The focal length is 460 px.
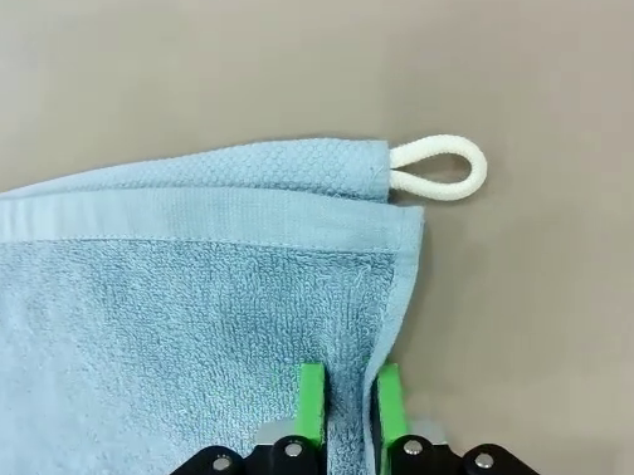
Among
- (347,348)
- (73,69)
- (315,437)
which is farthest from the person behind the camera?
(73,69)

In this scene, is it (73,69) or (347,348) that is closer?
(347,348)

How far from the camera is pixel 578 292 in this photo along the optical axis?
0.14m

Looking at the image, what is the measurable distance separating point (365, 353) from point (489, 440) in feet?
0.21

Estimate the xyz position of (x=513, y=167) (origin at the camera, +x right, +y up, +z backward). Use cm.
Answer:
(6.4, 2.3, -13.7)

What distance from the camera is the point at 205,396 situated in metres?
0.15

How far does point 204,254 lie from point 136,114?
0.207 feet

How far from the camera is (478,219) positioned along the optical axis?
142 millimetres

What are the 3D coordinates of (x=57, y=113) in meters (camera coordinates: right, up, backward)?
(-0.111, 0.054, -0.168)

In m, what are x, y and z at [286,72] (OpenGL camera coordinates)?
(-0.011, 0.056, -0.148)

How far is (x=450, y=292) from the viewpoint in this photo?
14.6 centimetres

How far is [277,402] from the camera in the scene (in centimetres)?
14.5

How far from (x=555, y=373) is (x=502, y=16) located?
126 millimetres

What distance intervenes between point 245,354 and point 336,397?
3.3 cm

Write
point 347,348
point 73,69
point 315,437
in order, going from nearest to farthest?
point 315,437, point 347,348, point 73,69

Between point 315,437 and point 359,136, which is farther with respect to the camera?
point 359,136

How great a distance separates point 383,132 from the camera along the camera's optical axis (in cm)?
14.4

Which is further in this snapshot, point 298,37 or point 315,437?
point 298,37

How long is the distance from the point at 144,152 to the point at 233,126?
3.7 cm

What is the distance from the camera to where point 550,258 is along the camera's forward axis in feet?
0.45

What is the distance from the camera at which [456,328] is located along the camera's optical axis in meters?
0.15

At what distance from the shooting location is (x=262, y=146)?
14.7 centimetres
